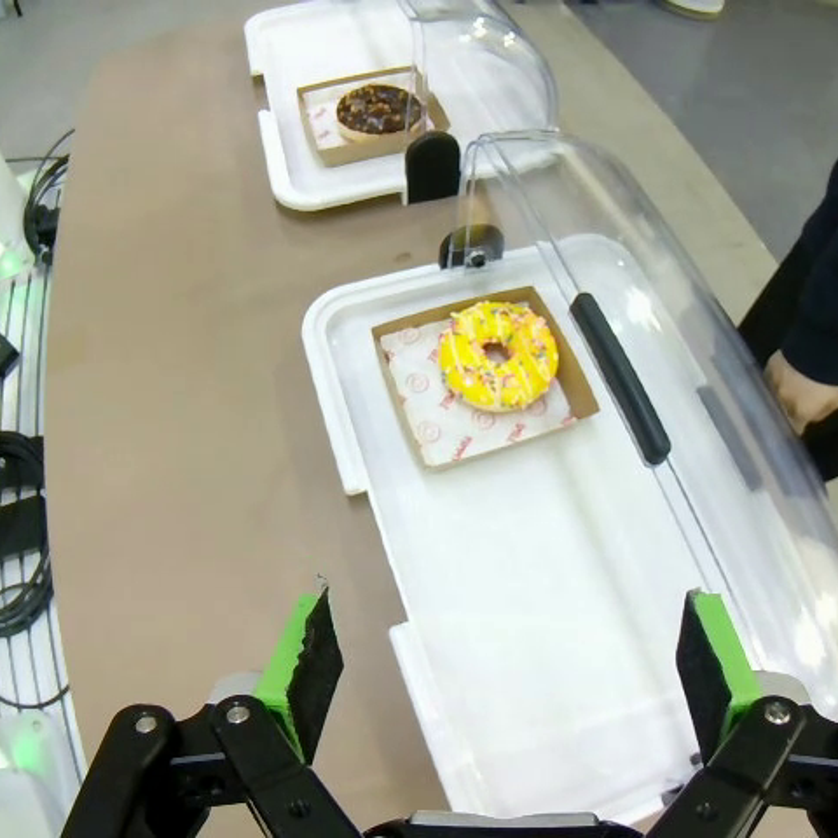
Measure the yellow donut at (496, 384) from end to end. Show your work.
Actual size ≈ 9.3 cm
Edge pixels: (439, 357), (557, 357)
Size in the image = 557 − 439 = 118 px
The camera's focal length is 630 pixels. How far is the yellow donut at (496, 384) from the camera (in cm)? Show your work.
Distance from the camera = focal length × actual size ÷ size in the image = 630 × 9.3 ÷ 118 = 49.7 cm
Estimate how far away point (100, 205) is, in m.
0.57
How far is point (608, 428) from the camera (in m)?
0.50
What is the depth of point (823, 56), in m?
2.71
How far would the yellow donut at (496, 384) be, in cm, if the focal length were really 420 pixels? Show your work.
Distance from the camera = focal length × actual size ÷ size in the image = 420 × 9.3 ÷ 118 = 33.1 cm
